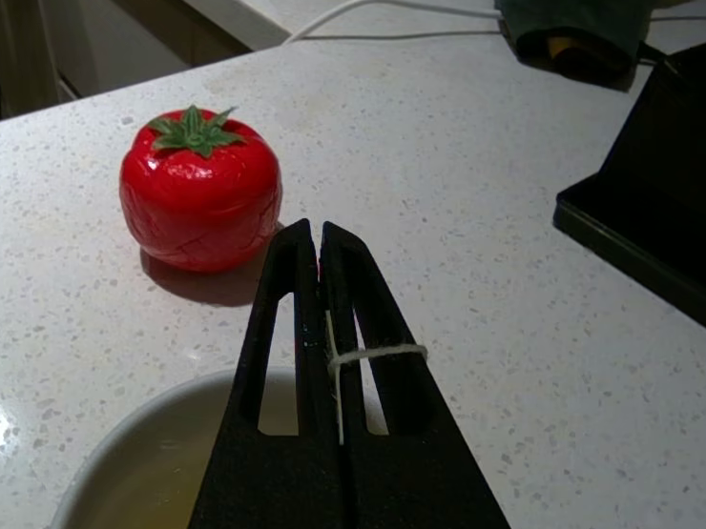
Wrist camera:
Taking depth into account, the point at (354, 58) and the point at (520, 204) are 190 mm apart.
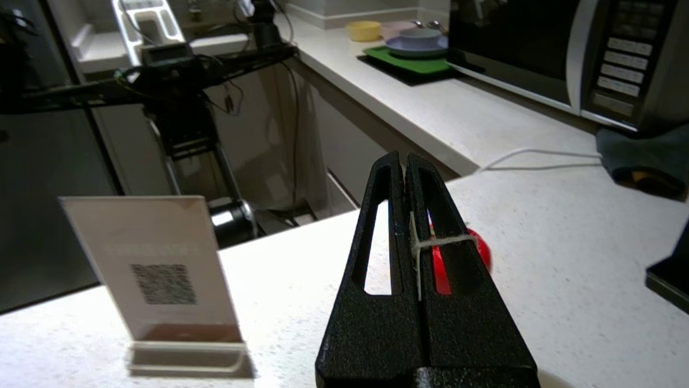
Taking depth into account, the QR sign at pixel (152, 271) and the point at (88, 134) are 1400 mm apart.
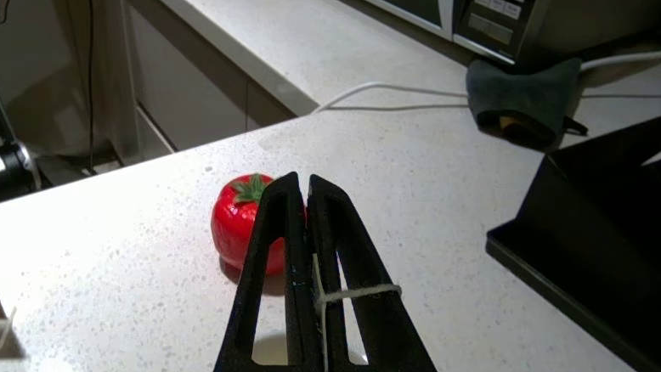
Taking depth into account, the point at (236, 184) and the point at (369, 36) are 477 mm apart.
